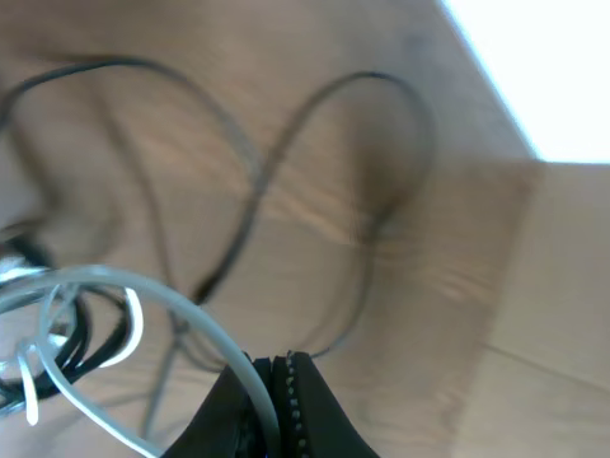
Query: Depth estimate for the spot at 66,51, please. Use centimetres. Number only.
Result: 25.0
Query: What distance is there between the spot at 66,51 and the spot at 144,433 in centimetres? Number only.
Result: 30.0
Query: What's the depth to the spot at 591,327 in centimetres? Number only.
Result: 77.6
